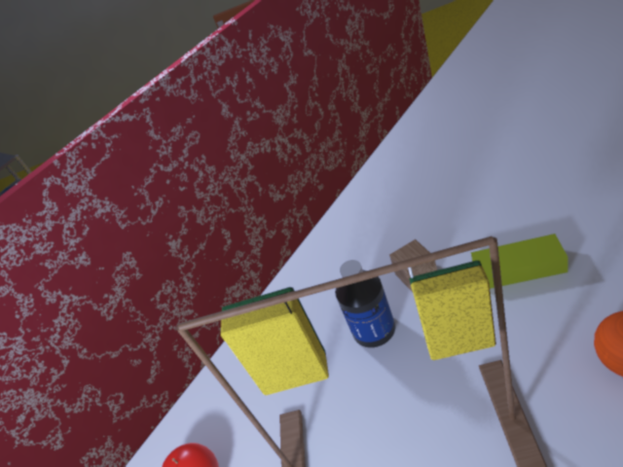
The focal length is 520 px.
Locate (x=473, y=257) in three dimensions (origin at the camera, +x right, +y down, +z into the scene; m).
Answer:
(0.245, 0.036, 0.777)

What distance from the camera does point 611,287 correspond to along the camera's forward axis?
2.318 feet

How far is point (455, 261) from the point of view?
826 millimetres

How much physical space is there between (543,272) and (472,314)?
0.367 metres

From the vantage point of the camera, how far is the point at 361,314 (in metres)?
0.704

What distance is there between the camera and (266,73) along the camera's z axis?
45.96 inches

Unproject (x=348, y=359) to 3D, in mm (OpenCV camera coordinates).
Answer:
(55, 184, 754)

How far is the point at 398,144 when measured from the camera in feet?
3.632

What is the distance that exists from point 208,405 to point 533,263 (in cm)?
51.9

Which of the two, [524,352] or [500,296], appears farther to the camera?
[524,352]

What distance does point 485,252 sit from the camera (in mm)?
777

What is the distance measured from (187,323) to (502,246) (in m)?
0.514

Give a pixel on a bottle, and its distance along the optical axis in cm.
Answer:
(365,307), 69.6 cm

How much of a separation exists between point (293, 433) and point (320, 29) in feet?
3.225

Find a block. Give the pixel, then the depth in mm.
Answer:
[526, 260], 743 mm

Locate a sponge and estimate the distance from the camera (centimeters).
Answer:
(455, 309), 43.2 centimeters

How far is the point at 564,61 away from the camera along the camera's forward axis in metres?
1.140

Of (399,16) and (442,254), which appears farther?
(399,16)

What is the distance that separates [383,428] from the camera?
0.663 meters
